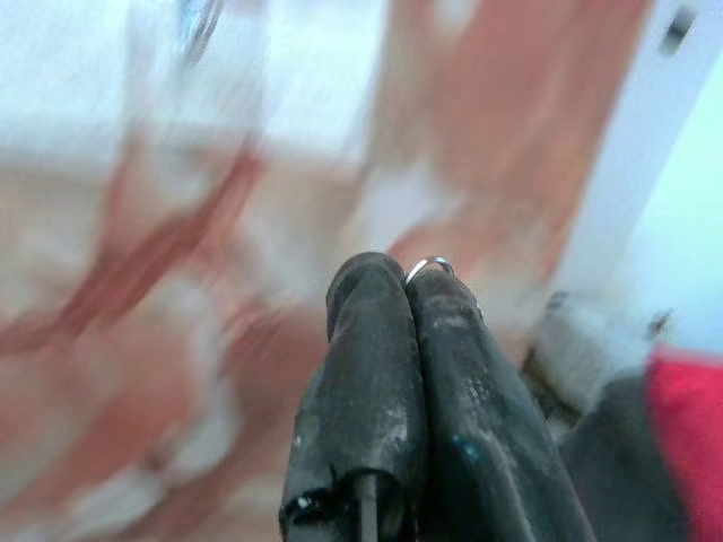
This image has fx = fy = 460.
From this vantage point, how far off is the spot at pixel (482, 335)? Estimated at 7.1 cm.
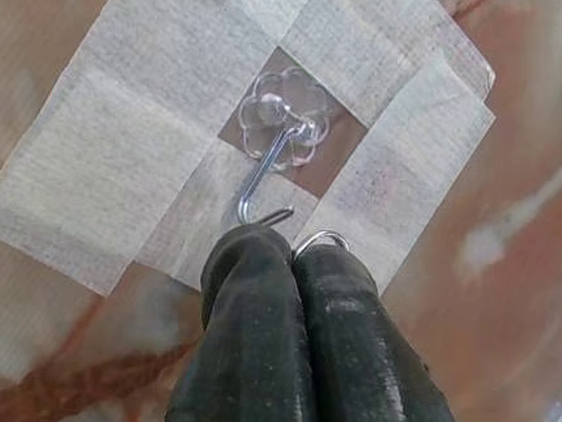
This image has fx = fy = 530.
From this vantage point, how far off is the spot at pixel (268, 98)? Estimated at 12.0 cm.
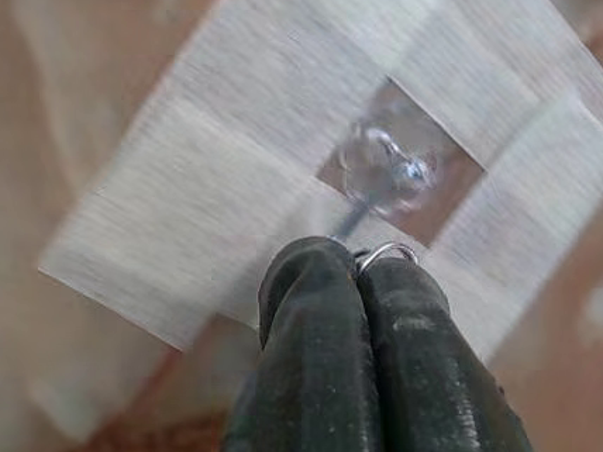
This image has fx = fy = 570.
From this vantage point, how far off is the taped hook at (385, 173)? Estimated at 11.9 cm.
